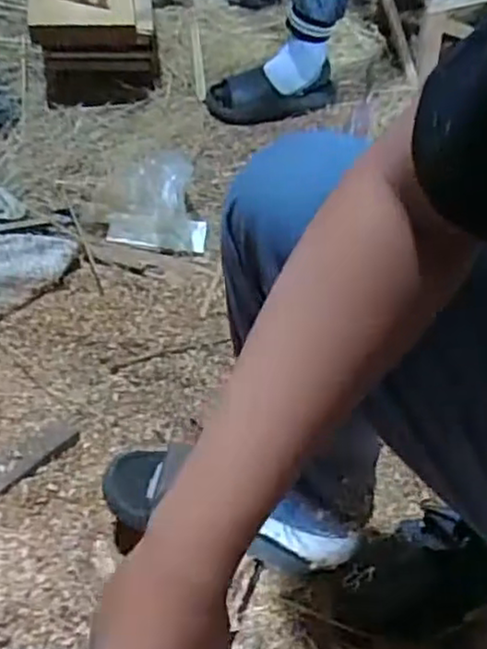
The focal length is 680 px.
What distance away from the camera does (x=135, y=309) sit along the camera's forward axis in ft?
3.33

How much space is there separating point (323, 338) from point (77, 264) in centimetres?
75.6

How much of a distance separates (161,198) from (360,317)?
2.512 ft

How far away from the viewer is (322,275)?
0.36 meters

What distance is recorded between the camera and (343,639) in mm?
717

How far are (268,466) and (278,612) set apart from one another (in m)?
0.44

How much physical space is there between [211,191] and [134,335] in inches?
13.50

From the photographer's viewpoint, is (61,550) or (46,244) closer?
(61,550)

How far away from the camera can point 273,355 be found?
0.37 m

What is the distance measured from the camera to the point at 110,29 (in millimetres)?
1217

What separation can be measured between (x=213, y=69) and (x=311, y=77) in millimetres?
220

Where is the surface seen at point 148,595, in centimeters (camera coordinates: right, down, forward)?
(-5.5, 15.6, 38.7)

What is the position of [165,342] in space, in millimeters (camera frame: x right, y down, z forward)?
(-115, 26, 991)

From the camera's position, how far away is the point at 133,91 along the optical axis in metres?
1.34

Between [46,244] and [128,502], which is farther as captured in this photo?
[46,244]

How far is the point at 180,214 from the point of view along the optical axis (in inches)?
42.71

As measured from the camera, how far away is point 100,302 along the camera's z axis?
1017 millimetres

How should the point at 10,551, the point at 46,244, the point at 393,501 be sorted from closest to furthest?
the point at 10,551
the point at 393,501
the point at 46,244

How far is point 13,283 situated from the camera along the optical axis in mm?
989

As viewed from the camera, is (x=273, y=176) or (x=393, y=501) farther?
(x=393, y=501)

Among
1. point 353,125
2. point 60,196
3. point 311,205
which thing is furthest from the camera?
point 353,125

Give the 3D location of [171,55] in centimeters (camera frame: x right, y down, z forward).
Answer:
(-15.2, -55.9, 140.2)

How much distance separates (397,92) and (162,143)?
1.562 feet
